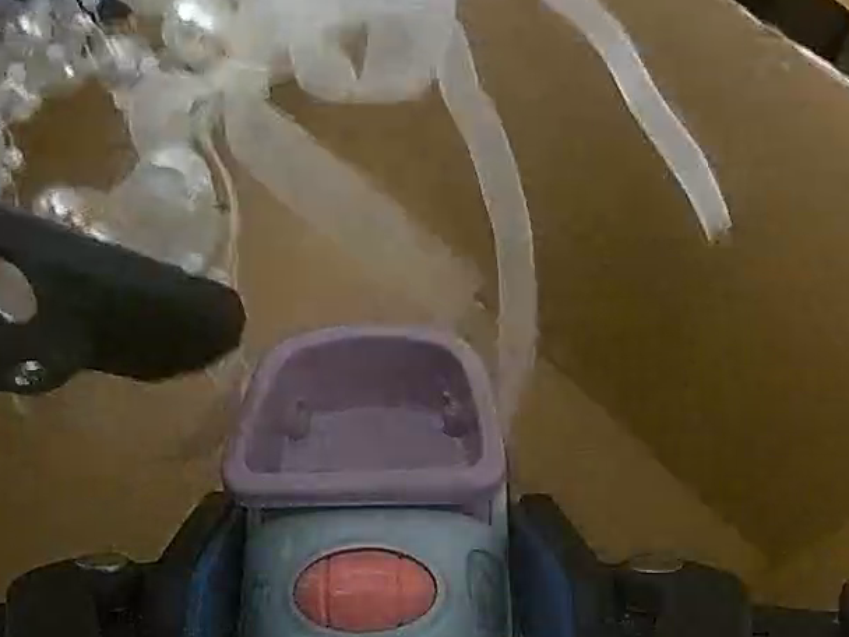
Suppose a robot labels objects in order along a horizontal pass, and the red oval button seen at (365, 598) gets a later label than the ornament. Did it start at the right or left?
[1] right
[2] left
2
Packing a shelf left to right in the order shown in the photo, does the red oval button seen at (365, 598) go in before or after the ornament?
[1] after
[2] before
1
